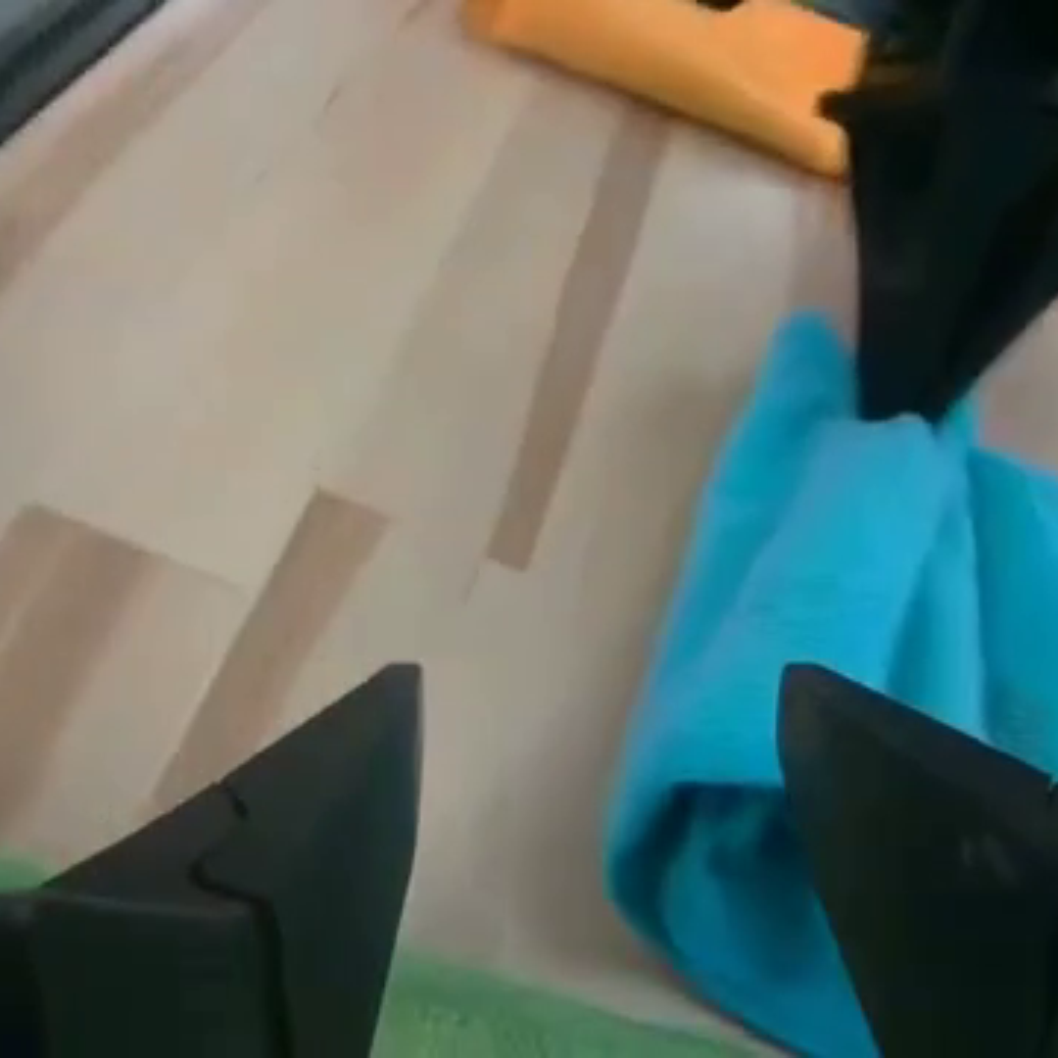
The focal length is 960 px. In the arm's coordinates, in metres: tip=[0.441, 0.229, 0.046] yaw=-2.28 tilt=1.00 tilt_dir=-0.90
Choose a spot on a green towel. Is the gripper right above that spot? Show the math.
Green towel: pixel (459, 1012)
Going straight down, the gripper lands at: (470, 848)
Offset right in the image ≈ -0.002 m
Offset up in the image ≈ -0.025 m
Image right, in the arm's axes = (cos(yaw), sin(yaw)) = (cos(-2.28), sin(-2.28)) = (-0.651, -0.759)
Image up, in the arm's axes = (-sin(yaw), cos(yaw)) = (0.759, -0.651)
Move = offset right × image right + offset up × image up = -0.002 × (-0.651, -0.759) + (-0.025) × (0.759, -0.651) = (-0.018, 0.018) m
New position = tip + move = (0.441, 0.229) + (-0.018, 0.018) = (0.423, 0.247) m
Length of the move = √((-0.018)² + 0.018²) = 0.025 m
Lined up (within 0.02 m)? 0.025 ≥ 0.02, so no
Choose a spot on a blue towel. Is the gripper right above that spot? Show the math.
Blue towel: pixel (897, 559)
Going straight down, the gripper lands at: (470, 848)
Offset right in the image ≈ 0.073 m
Offset up in the image ≈ 0.051 m
Image right, in the arm's axes = (cos(yaw), sin(yaw)) = (cos(-2.28), sin(-2.28)) = (-0.651, -0.759)
Image up, in the arm's axes = (-sin(yaw), cos(yaw)) = (0.759, -0.651)
Move = offset right × image right + offset up × image up = 0.073 × (-0.651, -0.759) + 0.051 × (0.759, -0.651) = (-0.009, -0.089) m
New position = tip + move = (0.441, 0.229) + (-0.009, -0.089) = (0.432, 0.140) m
Length of the move = √((-0.009)² + (-0.089)²) = 0.089 m
Lined up (within 0.02 m)? 0.089 ≥ 0.02, so no
